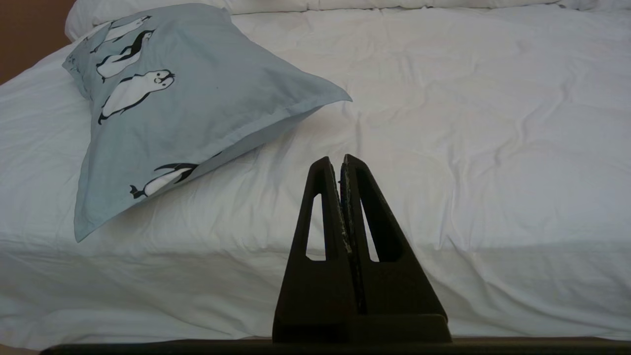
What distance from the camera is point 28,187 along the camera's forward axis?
47.7cm

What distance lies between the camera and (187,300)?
0.499m

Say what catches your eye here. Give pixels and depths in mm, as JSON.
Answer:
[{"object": "pillow", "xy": [162, 113], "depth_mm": 403}]

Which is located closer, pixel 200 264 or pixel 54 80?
pixel 200 264

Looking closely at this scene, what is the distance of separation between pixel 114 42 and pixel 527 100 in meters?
0.782

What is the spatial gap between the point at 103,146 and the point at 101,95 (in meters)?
0.125

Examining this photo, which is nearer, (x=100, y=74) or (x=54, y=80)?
(x=100, y=74)

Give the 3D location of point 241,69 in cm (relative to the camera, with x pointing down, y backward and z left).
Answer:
(-15.3, -43.5, 10.2)

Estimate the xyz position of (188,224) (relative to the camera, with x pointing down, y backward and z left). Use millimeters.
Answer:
(60, -438, 175)

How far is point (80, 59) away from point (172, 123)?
381 millimetres

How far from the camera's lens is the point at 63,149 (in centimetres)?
53.4

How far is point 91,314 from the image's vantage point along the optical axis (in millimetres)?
530

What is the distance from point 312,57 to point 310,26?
0.239 meters

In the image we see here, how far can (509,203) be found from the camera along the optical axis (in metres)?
0.450

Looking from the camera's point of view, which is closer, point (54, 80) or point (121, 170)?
point (121, 170)

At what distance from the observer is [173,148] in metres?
0.403

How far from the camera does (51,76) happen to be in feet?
2.391

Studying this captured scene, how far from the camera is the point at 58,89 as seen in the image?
68.2 centimetres
